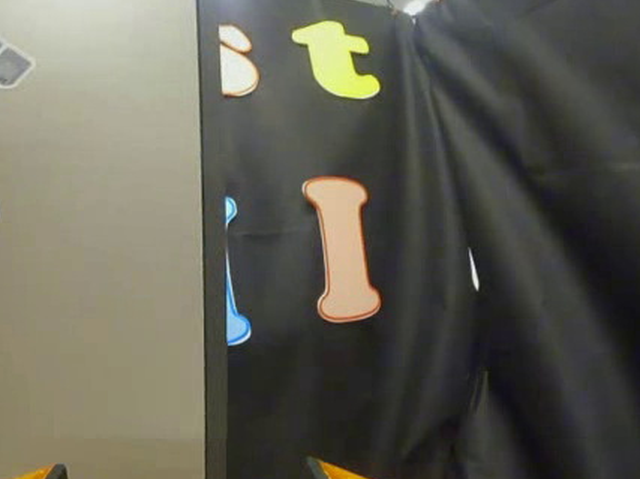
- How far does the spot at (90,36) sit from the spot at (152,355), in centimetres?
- approx. 25.2 cm
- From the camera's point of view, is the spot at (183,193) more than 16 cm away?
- yes
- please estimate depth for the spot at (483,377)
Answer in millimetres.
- approx. 950 mm
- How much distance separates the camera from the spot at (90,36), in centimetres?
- approx. 26.6 cm
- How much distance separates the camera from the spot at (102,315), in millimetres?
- approx. 278 mm
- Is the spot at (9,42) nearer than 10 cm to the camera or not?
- no
